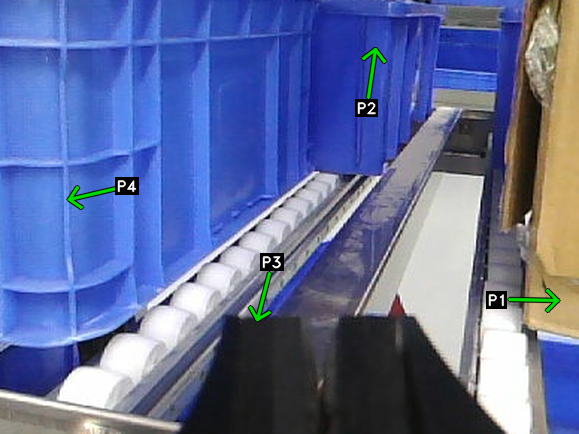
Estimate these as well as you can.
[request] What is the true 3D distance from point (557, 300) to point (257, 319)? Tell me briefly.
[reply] I'd say 356 mm.
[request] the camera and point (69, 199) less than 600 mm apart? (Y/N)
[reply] Y.
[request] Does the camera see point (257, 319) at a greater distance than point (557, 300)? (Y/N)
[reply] N.
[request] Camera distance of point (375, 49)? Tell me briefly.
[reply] Around 746 mm.
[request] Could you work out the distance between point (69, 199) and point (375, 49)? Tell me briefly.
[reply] I'd say 458 mm.
